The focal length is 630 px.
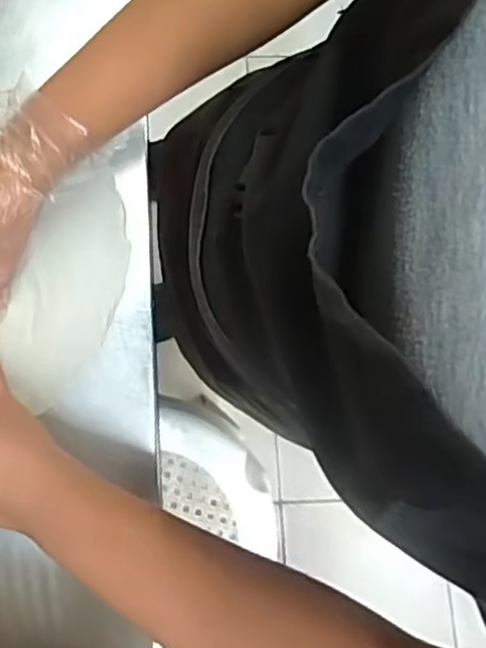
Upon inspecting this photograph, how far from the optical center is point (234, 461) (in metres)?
0.891

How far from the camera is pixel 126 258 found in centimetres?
48.3

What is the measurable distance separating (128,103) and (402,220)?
0.608ft

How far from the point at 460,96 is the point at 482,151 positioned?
2.0cm

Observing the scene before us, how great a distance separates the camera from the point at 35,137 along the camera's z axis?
35.3 cm

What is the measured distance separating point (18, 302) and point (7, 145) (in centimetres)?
13.4

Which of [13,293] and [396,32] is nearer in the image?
[396,32]

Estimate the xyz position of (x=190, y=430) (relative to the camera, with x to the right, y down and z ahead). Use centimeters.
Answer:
(-7.6, 12.6, 87.2)

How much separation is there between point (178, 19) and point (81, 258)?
0.214 meters

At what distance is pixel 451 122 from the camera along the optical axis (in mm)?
214

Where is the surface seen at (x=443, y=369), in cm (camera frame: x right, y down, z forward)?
(5.9, 1.0, 22.2)

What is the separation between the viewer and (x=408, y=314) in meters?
0.233

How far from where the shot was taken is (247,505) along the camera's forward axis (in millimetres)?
892

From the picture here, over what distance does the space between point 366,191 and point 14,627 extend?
0.397 meters

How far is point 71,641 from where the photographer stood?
0.484m

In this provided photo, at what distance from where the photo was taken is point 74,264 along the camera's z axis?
1.540 feet

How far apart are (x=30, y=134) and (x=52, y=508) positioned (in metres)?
0.225

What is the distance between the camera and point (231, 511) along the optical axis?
0.883m

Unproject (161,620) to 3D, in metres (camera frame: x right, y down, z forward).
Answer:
(-0.050, 0.151, 0.386)
